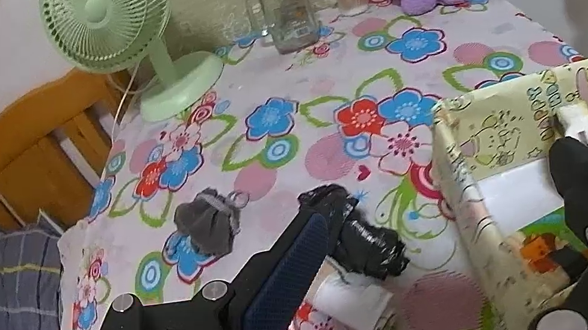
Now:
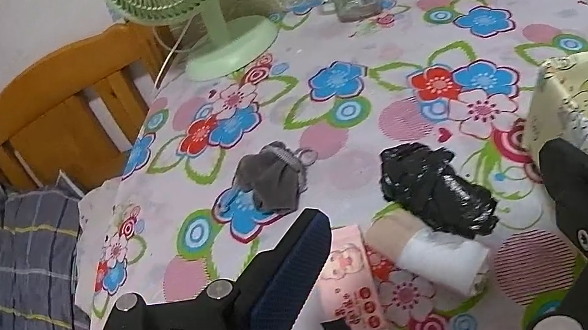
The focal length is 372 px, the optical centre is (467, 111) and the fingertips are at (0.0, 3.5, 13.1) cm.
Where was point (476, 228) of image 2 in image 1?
[384, 271]
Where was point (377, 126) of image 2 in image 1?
[303, 166]
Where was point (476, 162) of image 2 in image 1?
[392, 200]
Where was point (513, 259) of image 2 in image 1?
[422, 301]
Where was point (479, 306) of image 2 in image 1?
out of view
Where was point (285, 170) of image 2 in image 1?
[216, 216]
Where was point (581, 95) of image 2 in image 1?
[484, 132]
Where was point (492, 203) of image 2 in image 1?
[398, 246]
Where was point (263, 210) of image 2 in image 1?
[202, 253]
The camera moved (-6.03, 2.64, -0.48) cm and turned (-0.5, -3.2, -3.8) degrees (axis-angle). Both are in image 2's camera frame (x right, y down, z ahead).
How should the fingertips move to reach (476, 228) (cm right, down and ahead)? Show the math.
Match in image 1: (384, 271)
Lens distortion: too large to triangulate
Estimated depth ≈ 25.7 cm
Right of the camera ≈ 0.7 cm
Down from the camera ≈ 8.4 cm
Offset = (right, down, depth) - fingertips = (0.7, 8.4, 25.7) - (0.0, 3.5, 13.1) = (0.7, 4.9, 12.6) cm
If I closed now, would that point be between the fingertips? no
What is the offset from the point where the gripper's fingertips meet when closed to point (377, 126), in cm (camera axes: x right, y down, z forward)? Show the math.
Match in image 1: (303, 166)
Lens distortion: too large to triangulate
Estimated depth ≈ 36.0 cm
Right of the camera ≈ -8.9 cm
Down from the camera ≈ 1.5 cm
Offset = (right, down, depth) - fingertips = (-8.9, 1.5, 36.0) - (0.0, 3.5, 13.1) = (-8.9, -2.0, 22.9) cm
If I closed now, would that point be between the fingertips? no
